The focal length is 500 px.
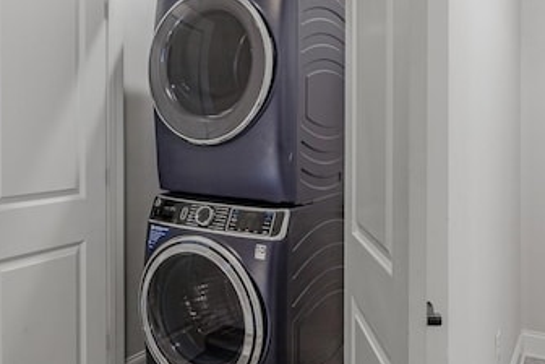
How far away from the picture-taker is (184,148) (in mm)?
2036

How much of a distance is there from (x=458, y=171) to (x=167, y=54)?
48.9 inches

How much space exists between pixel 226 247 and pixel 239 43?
0.78 metres

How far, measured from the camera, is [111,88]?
6.97ft

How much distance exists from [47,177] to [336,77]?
1.21 meters

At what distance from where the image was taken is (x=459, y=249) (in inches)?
55.1

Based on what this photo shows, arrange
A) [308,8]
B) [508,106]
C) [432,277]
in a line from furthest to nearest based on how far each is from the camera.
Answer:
[508,106] > [308,8] > [432,277]

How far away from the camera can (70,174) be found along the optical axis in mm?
1961

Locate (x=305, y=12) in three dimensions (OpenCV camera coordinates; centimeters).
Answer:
(12, -64, 183)

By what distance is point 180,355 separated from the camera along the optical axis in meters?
2.10

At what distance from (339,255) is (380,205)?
1219 mm

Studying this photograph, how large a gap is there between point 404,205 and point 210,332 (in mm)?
1454

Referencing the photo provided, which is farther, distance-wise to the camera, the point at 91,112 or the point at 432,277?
the point at 91,112

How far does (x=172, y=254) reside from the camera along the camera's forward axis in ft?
6.56

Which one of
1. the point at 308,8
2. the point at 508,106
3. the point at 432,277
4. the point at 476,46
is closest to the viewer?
the point at 432,277

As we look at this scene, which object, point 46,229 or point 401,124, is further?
point 46,229

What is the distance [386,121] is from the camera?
1032mm

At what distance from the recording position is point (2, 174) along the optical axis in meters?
1.74

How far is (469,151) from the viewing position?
1.47m

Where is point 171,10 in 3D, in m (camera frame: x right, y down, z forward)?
(-0.41, -0.69, 1.98)

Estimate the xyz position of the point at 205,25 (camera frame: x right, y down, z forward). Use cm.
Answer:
(-27, -63, 197)

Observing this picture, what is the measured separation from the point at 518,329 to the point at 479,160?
154 centimetres

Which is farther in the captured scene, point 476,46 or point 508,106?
point 508,106
